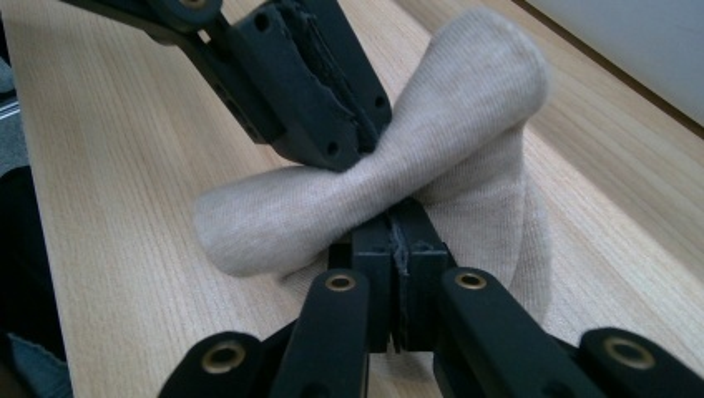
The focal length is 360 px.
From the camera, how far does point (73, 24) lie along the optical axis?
0.606 ft

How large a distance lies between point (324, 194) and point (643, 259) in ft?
0.343

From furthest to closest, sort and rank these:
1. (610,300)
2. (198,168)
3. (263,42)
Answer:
(198,168)
(610,300)
(263,42)

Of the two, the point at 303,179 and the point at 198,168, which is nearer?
the point at 303,179

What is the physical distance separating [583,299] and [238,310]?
0.105 metres

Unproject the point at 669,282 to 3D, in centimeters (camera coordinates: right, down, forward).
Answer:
(9.6, 2.5, 10.7)

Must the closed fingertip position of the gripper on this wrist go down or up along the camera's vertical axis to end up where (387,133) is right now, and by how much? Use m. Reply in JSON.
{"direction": "up", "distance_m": 0.022}

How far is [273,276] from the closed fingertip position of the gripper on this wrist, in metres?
0.038

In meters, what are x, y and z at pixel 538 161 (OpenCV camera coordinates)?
(0.068, -0.014, 0.129)

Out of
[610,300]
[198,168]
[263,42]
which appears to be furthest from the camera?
[198,168]

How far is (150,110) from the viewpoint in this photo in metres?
0.154

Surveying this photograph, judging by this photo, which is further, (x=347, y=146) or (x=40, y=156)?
(x=40, y=156)

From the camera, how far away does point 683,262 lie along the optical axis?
11.0 centimetres

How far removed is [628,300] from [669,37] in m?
0.089

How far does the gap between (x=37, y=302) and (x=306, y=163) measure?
0.207m

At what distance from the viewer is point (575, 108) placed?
0.138 meters

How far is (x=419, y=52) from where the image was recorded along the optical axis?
15.8 centimetres

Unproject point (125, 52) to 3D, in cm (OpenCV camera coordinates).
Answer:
(-10.8, -7.1, 17.2)

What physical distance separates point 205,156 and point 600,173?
0.145m

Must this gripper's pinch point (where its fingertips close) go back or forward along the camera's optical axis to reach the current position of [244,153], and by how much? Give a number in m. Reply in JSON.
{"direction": "forward", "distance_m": 0.027}

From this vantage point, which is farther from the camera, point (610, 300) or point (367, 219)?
point (610, 300)

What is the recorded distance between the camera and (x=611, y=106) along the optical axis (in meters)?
0.137

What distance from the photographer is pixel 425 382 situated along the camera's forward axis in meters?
0.098

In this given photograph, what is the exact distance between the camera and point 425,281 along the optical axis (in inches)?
2.44

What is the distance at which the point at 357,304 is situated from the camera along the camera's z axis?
0.176 feet

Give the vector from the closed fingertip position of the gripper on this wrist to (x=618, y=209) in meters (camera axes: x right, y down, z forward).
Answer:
(0.080, -0.005, 0.007)

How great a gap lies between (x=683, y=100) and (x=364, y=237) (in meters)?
0.135
